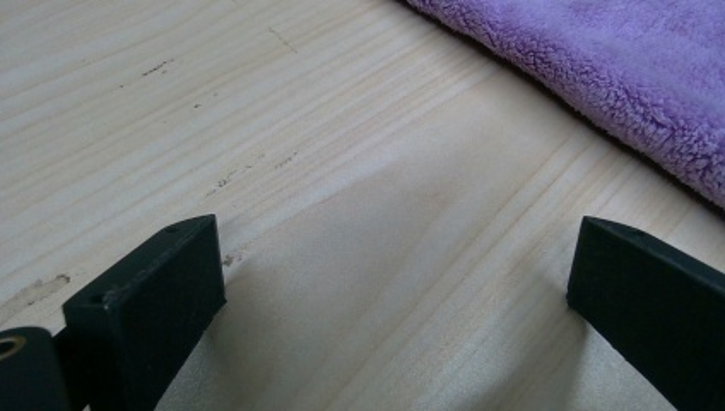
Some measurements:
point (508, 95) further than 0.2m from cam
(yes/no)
no

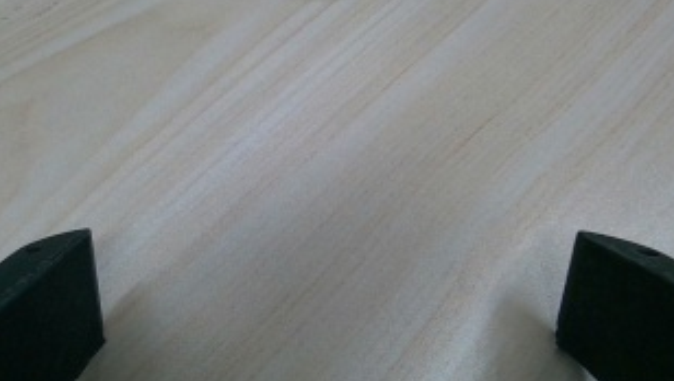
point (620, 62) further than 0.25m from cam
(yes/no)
no

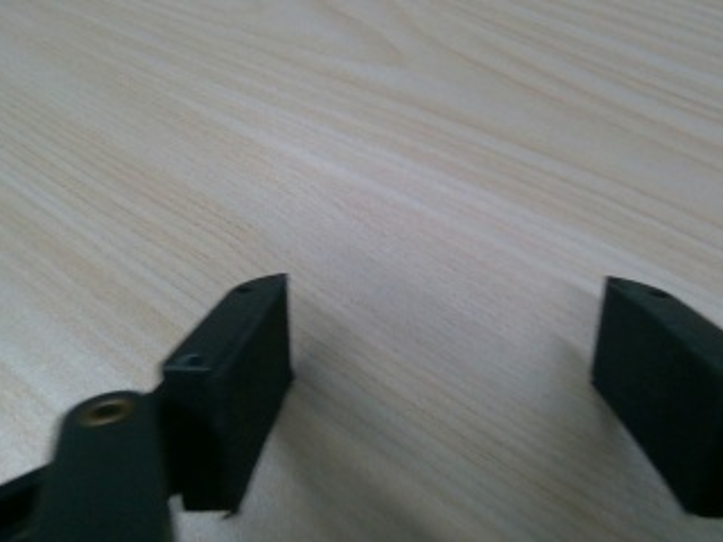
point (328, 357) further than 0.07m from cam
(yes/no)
yes

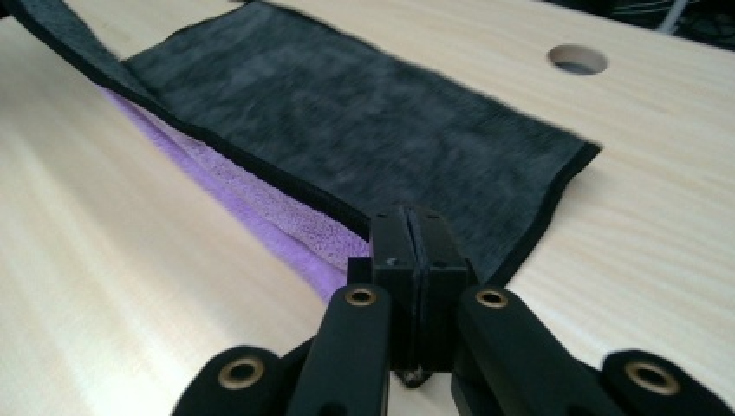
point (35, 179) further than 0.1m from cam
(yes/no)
yes

